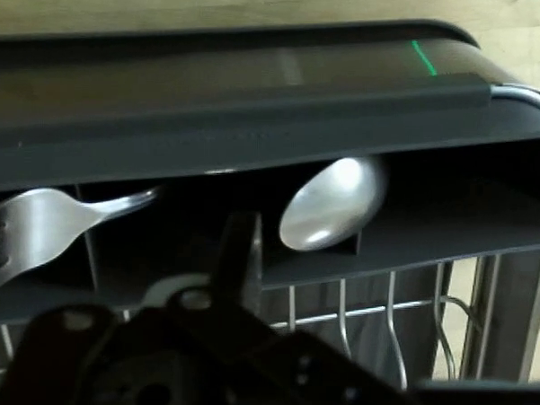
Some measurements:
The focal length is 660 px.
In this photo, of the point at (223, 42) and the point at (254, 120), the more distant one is the point at (223, 42).
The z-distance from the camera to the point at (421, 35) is 12.0 inches.
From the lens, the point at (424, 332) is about 16.4 inches away.
